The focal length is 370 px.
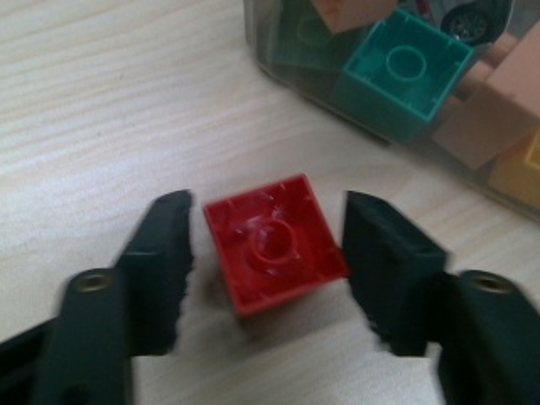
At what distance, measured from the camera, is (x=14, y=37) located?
0.474ft

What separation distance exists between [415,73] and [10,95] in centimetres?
14.9

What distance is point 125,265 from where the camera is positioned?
0.224 ft

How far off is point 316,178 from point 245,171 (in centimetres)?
2.6

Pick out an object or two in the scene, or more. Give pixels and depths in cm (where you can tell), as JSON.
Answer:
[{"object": "clear bin", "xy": [259, 32]}, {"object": "red brick", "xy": [272, 245], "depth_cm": 10.2}]

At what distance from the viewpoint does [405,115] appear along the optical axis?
0.412 feet

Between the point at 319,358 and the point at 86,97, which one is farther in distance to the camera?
the point at 86,97

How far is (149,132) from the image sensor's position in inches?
5.31

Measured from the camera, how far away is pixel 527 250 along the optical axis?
0.134m

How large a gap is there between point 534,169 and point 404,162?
3.8cm

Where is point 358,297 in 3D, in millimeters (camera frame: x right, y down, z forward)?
(21, 23, 91)

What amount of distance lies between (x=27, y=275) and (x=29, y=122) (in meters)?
0.059

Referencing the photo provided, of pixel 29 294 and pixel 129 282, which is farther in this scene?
pixel 29 294

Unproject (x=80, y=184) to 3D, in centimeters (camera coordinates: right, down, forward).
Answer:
(-6.8, -0.6, 12.4)

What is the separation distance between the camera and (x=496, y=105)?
114 mm

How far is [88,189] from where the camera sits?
0.124 metres

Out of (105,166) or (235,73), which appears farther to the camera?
(235,73)

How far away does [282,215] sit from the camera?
0.346 feet
